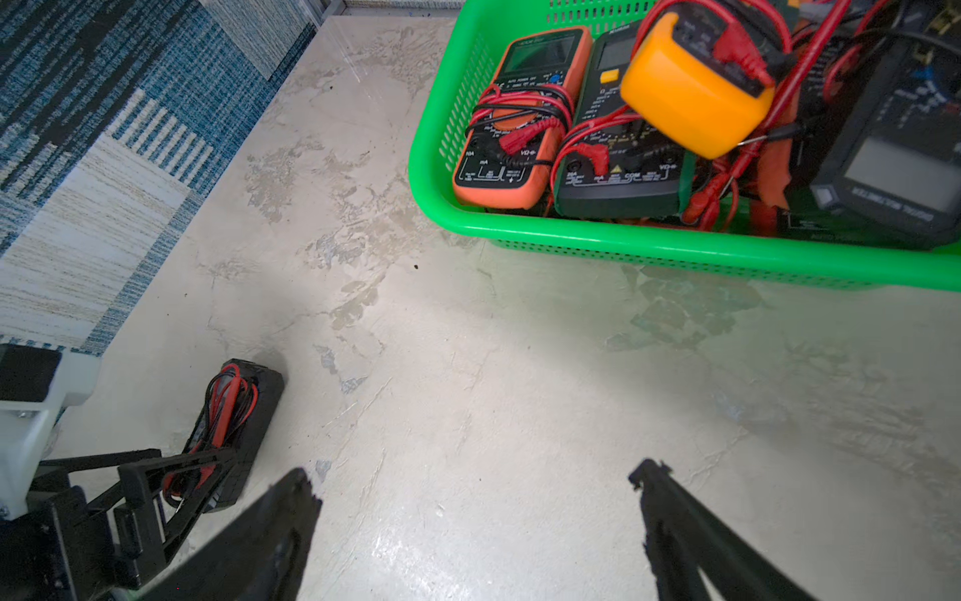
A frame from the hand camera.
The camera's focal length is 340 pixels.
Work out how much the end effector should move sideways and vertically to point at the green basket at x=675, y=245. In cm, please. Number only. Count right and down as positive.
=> (11.1, -2.8)
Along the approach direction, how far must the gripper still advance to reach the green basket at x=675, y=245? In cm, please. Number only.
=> 11.9
